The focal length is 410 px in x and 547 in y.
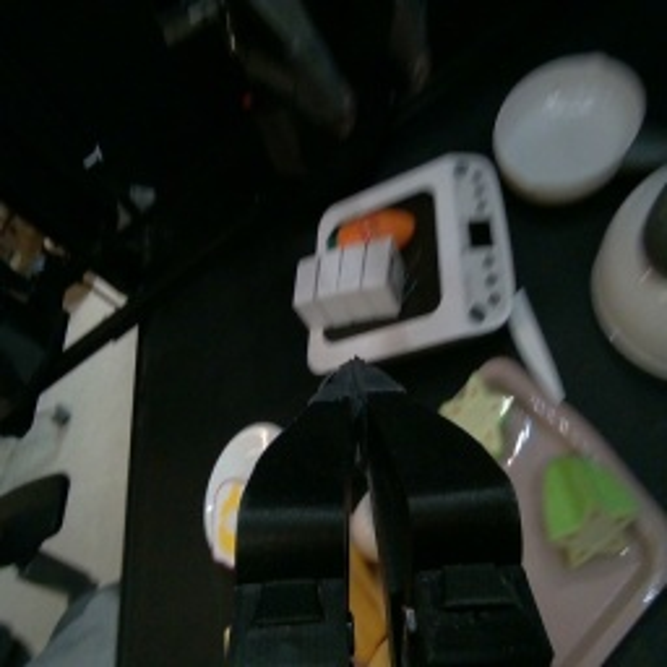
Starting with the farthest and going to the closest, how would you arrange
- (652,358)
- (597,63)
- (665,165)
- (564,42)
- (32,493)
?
1. (32,493)
2. (564,42)
3. (597,63)
4. (665,165)
5. (652,358)

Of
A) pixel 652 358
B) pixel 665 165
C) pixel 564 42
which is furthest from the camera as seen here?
pixel 564 42

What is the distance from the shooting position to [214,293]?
570 mm

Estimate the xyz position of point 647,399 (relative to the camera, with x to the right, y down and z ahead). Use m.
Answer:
(0.216, 0.034, 0.278)

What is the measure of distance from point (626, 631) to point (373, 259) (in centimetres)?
25.0

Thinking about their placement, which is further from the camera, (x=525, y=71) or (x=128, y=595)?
(x=525, y=71)

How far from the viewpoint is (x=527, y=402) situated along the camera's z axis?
0.309m

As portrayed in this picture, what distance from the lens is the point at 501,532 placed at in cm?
7.1

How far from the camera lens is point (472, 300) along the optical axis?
331mm

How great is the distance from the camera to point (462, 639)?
64 millimetres

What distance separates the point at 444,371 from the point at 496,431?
0.078m

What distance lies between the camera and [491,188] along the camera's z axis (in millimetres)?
369

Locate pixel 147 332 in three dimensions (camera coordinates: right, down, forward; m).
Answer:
(-0.277, -0.003, 0.607)

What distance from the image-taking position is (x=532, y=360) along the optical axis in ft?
1.056

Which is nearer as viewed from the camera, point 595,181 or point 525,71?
point 595,181

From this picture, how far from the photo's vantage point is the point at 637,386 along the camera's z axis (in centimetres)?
28.4

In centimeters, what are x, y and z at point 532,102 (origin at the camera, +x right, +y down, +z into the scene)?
(20.2, -17.6, 40.9)

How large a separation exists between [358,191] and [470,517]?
47.0 cm

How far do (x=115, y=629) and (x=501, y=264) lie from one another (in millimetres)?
449

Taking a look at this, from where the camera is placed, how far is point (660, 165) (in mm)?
324

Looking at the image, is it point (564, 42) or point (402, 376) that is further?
point (564, 42)

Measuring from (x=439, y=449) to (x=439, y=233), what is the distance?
303 mm

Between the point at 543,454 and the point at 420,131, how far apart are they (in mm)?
334
